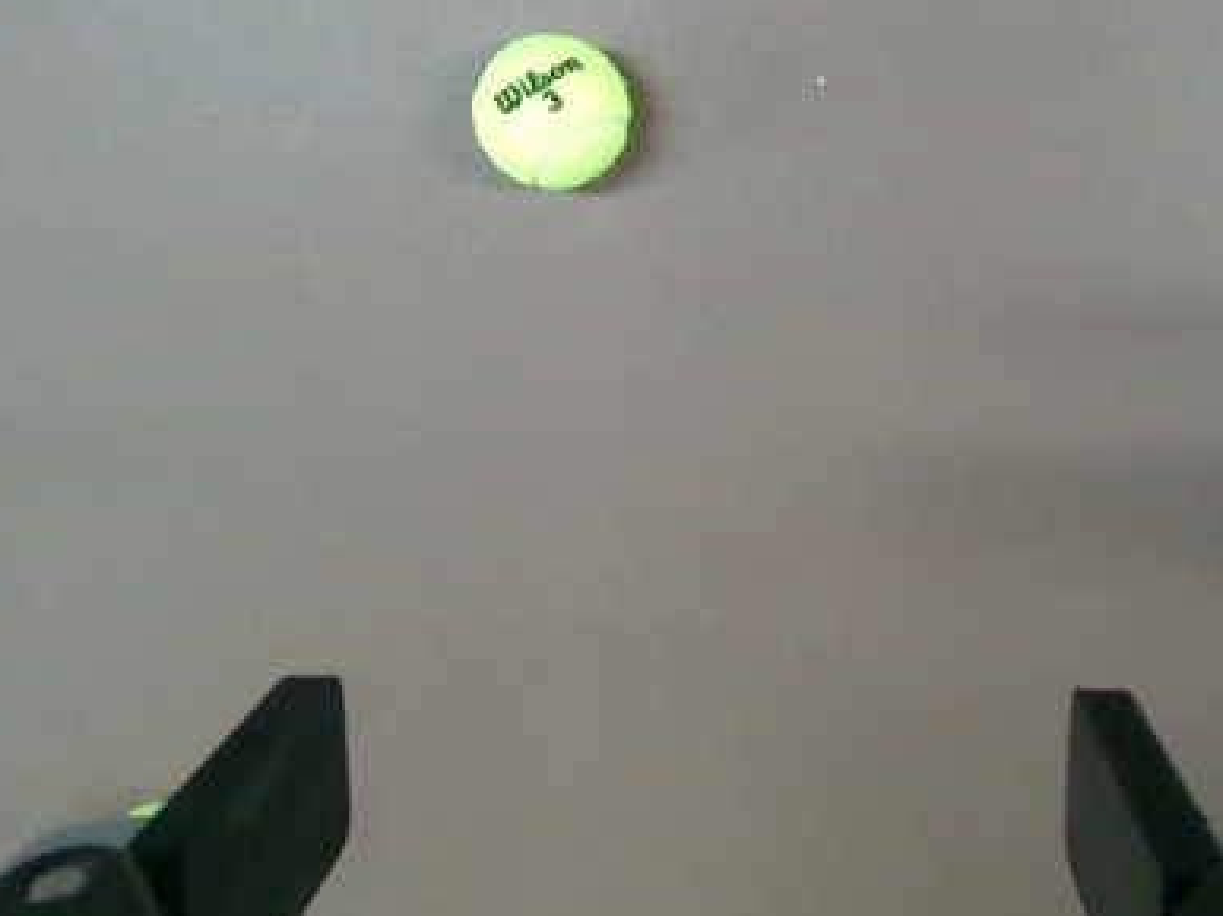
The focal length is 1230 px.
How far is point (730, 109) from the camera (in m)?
0.580
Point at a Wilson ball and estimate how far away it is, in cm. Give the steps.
Pixel: (549, 109)
Endpoints: (472, 95), (631, 127)
Size in the image = sqrt((631 - 472)^2 + (127 - 95)^2) = 162 px
Physical size: about 6.9 cm
Distance = focal length * physical size / size in the image = 1230 * 6.9 / 162 = 52.4 cm
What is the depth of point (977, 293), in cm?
59.0
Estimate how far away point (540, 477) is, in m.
0.601
